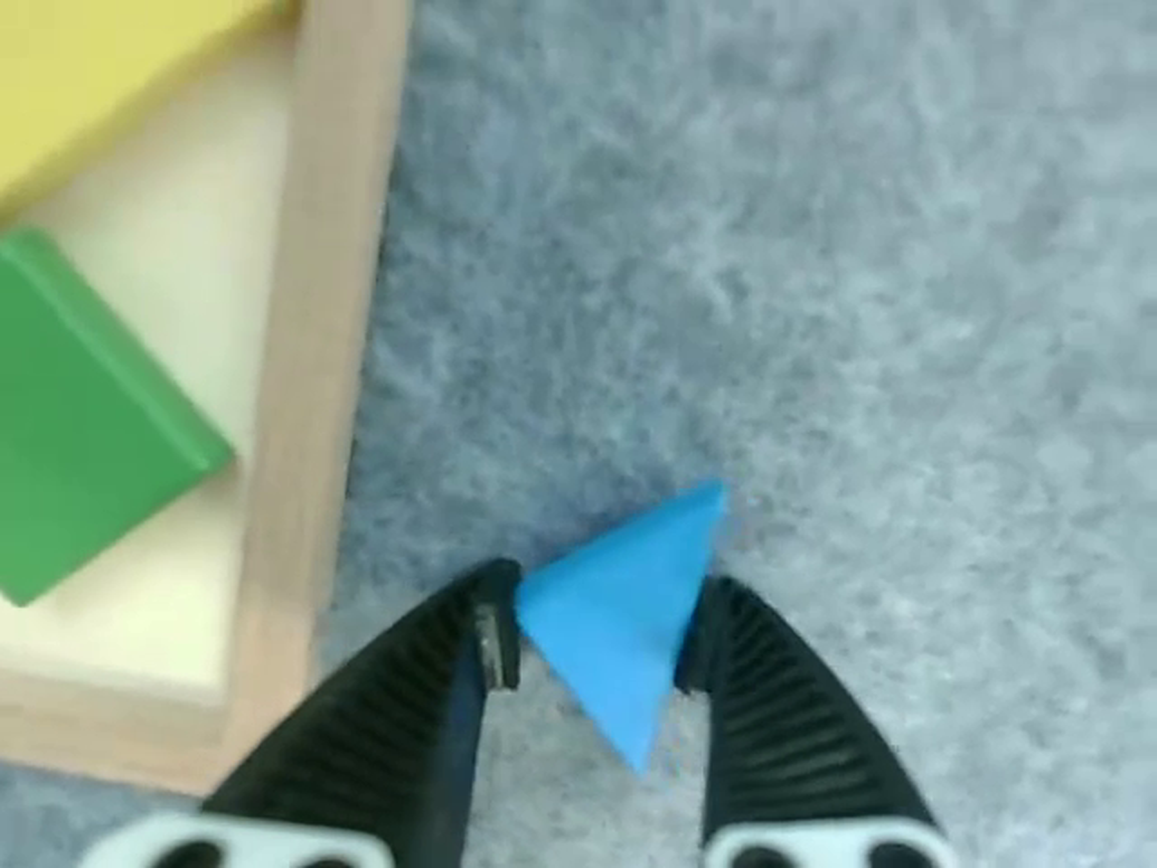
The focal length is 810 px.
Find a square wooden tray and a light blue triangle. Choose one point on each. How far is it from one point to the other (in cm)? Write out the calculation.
Square wooden tray: pixel (118, 733), depth: about 11.6 cm
Light blue triangle: pixel (604, 613), depth: about 10.7 cm
Offset across the image: about 7.1 cm
Depth offset = 11.6 - 10.7 = 0.9 cm
Distance = sqrt(offset across the image^2 + depth offset^2) = sqrt(7.1^2 + 0.9^2) = 7.2 cm
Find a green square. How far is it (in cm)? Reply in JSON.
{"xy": [102, 438], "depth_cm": 10.0}
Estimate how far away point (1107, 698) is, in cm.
12.5
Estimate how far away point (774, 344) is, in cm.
10.7
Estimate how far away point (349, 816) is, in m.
0.079
